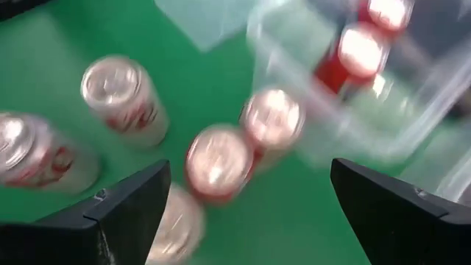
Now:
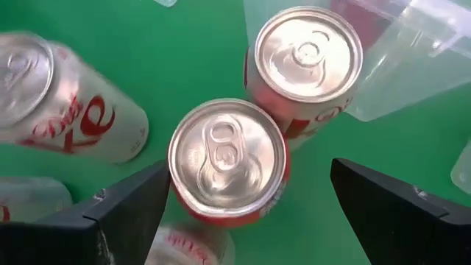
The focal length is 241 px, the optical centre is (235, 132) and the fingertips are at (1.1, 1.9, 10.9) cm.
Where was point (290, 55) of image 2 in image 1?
[265, 114]
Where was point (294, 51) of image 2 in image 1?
[268, 113]
